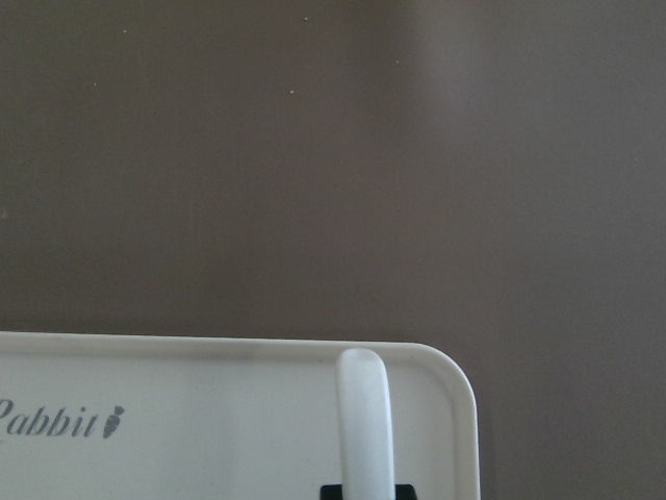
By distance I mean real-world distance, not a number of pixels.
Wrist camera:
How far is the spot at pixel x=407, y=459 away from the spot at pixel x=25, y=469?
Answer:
The real-world distance between the spot at pixel x=407, y=459 and the spot at pixel x=25, y=469 is approximately 20 cm.
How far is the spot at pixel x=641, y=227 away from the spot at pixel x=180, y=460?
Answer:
The real-world distance between the spot at pixel x=641, y=227 and the spot at pixel x=180, y=460 is approximately 30 cm.
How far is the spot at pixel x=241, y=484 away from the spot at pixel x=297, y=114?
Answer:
The real-world distance between the spot at pixel x=241, y=484 and the spot at pixel x=297, y=114 is approximately 22 cm.
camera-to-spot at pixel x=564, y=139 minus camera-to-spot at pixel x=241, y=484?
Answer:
Behind the spot at pixel x=241, y=484, at a greater camera distance, sits the spot at pixel x=564, y=139, by 6 cm.
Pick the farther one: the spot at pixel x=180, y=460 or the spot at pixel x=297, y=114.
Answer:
Of the two, the spot at pixel x=180, y=460 and the spot at pixel x=297, y=114, the farther is the spot at pixel x=297, y=114.
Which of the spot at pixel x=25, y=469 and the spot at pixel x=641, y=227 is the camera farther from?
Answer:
Comparing how far the spot at pixel x=25, y=469 and the spot at pixel x=641, y=227 are from the camera, the farther is the spot at pixel x=641, y=227.
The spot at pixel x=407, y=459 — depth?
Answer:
In this image, the depth of the spot at pixel x=407, y=459 is roughly 26 cm.
